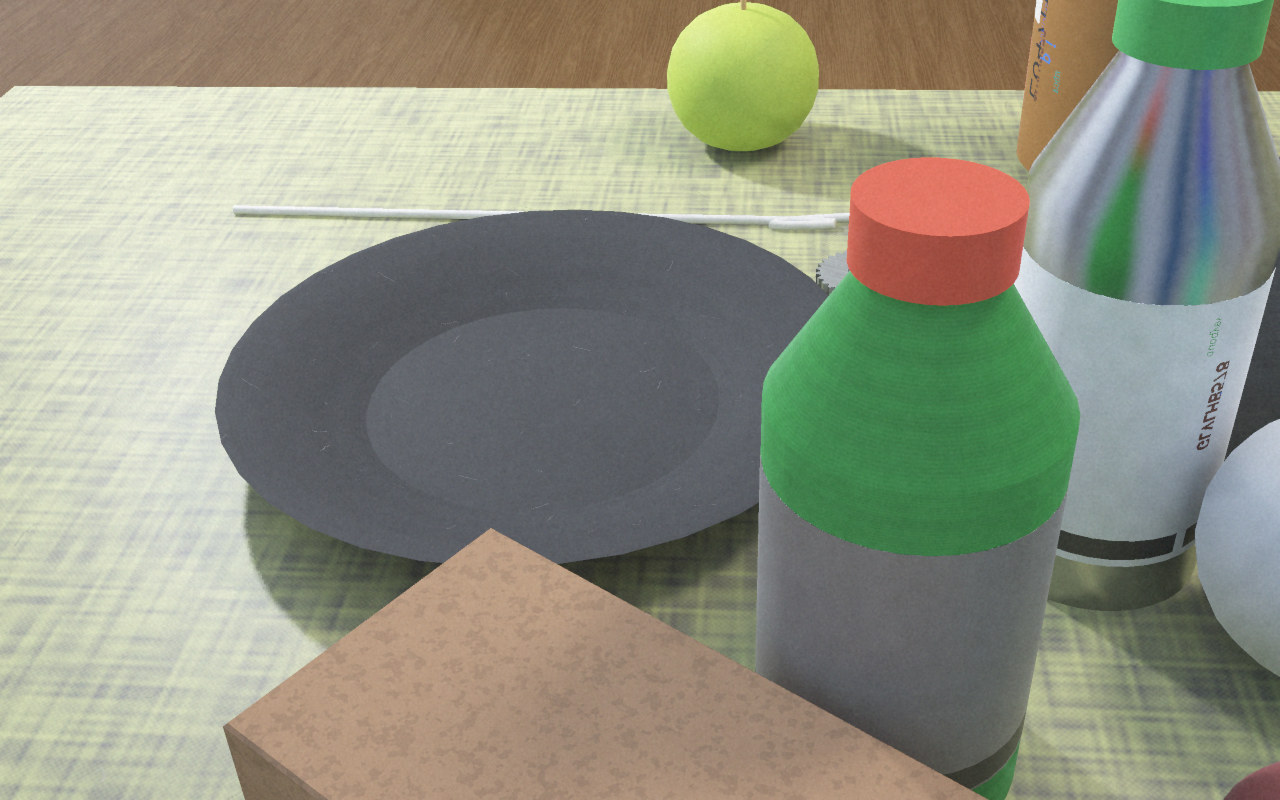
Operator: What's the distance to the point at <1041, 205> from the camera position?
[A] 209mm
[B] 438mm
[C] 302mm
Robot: C
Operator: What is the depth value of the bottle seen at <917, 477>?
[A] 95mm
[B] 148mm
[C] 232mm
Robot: C
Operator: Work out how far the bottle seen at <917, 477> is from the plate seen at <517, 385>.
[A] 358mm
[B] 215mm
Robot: B
